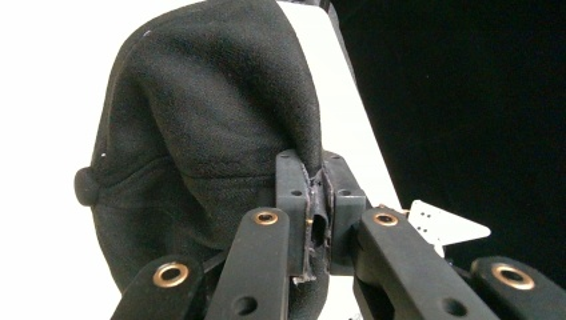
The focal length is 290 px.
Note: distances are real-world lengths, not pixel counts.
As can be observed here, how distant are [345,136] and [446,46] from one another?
2.063 ft

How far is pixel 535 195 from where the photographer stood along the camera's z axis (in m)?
0.816

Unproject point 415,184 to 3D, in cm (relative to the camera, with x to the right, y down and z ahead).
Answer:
(50.2, 9.2, 109.3)

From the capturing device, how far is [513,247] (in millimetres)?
882

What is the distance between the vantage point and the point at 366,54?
47.08 inches

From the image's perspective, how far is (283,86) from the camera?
11.2 cm

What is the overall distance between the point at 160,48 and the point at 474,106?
1.022 m

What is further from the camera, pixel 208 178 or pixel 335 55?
pixel 335 55

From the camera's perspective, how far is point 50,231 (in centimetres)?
30.3

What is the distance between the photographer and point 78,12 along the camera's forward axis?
0.374 m

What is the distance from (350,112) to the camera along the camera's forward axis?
24.48 inches

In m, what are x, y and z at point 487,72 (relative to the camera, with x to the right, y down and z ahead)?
(0.612, -0.262, 0.858)

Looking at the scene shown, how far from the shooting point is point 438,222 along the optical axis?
33.7cm

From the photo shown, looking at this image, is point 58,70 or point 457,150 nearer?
point 58,70

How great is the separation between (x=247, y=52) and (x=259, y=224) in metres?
0.075

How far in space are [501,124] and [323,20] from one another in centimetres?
62.6

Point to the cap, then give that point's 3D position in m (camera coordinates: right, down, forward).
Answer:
(200, 134), at (-0.037, -0.012, 0.132)

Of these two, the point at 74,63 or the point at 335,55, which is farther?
the point at 335,55
